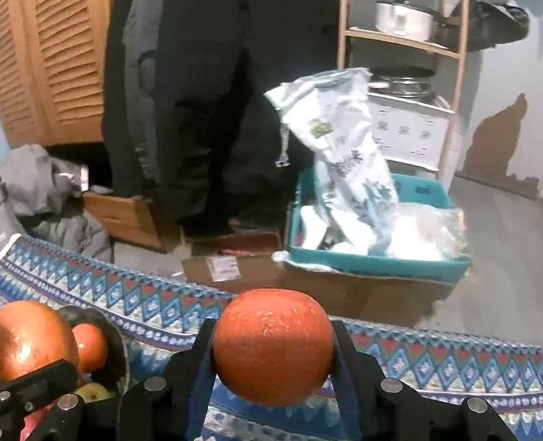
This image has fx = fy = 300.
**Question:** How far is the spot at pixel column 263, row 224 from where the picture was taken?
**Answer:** The spot at pixel column 263, row 224 sits 89.7 cm from the camera.

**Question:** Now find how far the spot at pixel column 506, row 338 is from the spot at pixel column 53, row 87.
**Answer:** The real-world distance between the spot at pixel column 53, row 87 and the spot at pixel column 506, row 338 is approximately 161.2 cm.

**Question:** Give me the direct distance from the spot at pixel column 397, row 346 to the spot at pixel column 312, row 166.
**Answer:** In the real scene, the spot at pixel column 397, row 346 and the spot at pixel column 312, row 166 are separated by 44.7 cm, point to point.

